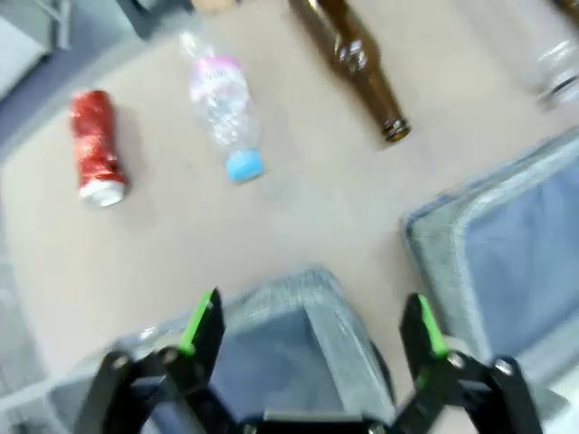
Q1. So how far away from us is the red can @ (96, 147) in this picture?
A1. about 304 mm

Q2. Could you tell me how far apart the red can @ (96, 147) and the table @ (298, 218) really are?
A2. about 229 mm

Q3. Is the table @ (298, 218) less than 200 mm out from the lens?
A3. no

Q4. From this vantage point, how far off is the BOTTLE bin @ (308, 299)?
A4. about 197 mm

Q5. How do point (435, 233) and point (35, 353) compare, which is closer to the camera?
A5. point (435, 233)

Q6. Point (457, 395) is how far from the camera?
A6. about 88 mm

